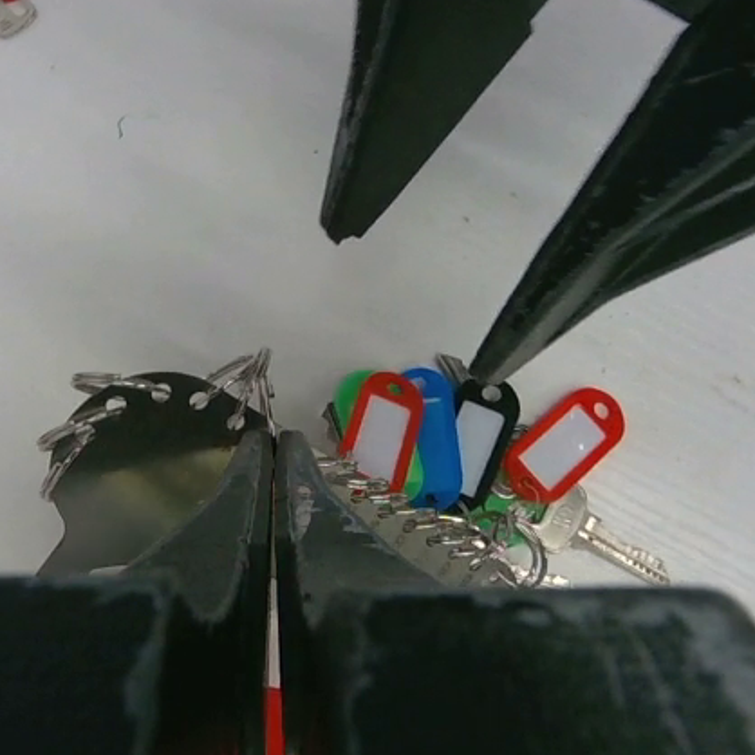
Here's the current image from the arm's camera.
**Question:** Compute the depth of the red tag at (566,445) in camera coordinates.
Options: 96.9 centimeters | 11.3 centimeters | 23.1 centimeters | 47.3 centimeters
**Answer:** 23.1 centimeters

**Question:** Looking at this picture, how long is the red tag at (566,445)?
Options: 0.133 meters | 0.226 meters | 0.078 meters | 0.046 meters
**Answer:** 0.046 meters

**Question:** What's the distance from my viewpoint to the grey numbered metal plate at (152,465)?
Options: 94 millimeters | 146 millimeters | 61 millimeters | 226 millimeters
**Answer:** 146 millimeters

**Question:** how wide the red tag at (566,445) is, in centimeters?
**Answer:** 2.2 centimeters.

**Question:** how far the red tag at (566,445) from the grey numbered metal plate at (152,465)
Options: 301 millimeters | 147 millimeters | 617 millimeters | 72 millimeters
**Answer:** 147 millimeters

